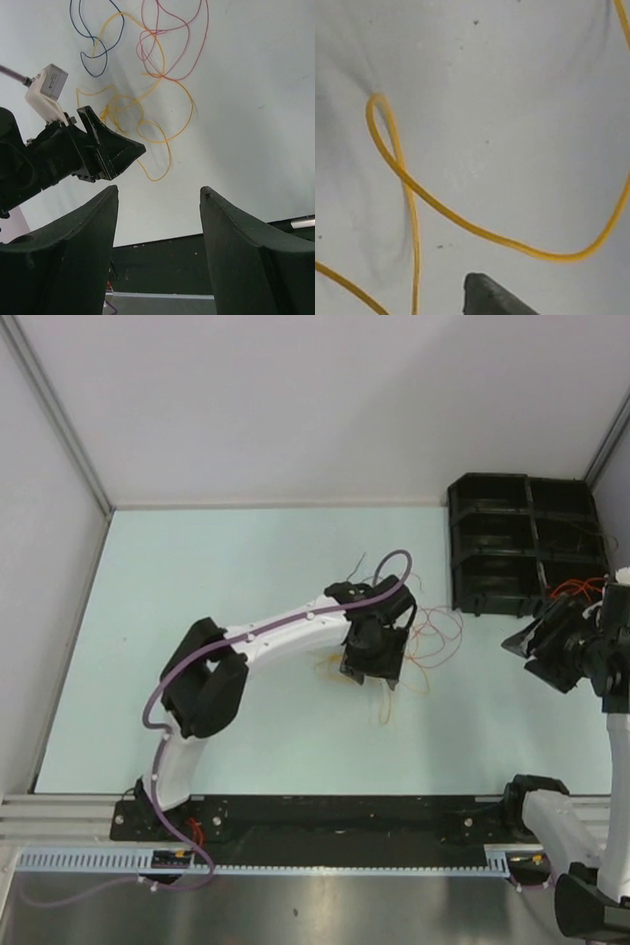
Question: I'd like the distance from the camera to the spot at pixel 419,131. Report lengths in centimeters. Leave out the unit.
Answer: 19.6

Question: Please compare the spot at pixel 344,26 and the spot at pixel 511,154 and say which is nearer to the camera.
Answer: spot at pixel 344,26

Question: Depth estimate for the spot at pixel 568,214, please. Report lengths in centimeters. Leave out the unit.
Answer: 24.6

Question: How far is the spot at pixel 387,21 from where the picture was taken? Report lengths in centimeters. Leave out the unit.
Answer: 17.2

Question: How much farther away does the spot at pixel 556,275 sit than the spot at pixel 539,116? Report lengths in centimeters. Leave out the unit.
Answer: 5.1

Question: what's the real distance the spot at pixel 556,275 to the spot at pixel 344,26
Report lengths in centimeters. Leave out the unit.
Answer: 15.2

